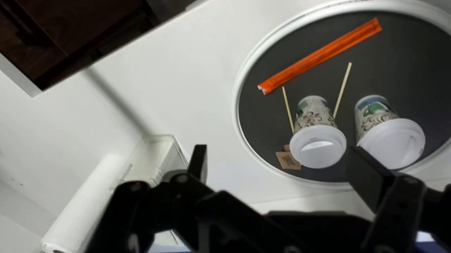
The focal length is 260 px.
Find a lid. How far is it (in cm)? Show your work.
Pixel: (318, 141)
Endpoints: (290, 146), (346, 146)
Apparent size = 346 - 290 = 56 px
Real size ~ 8.8 cm
Distance from the camera = focal length * real size / apparent size = 260 * 8.8 / 56 = 40.9 cm
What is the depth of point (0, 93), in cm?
68.8
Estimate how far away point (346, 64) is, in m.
0.453
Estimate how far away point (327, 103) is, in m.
0.507
